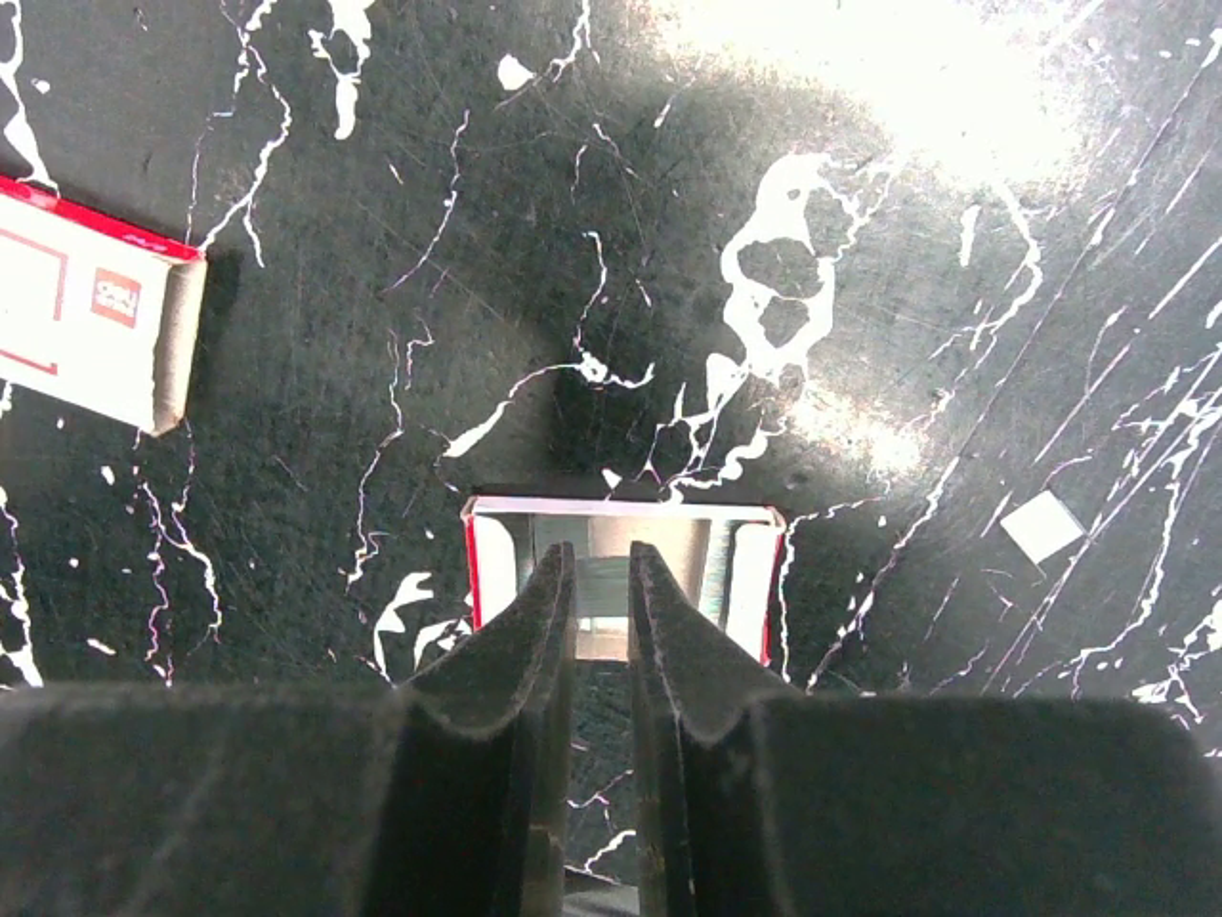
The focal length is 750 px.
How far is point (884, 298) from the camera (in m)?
0.149
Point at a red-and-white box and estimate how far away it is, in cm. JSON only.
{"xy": [100, 295], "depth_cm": 14.7}
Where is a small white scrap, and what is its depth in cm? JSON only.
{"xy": [510, 75], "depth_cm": 13.7}
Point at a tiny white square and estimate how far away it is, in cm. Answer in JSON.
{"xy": [1041, 526], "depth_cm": 16.6}
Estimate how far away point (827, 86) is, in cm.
13.4
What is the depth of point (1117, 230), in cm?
14.0
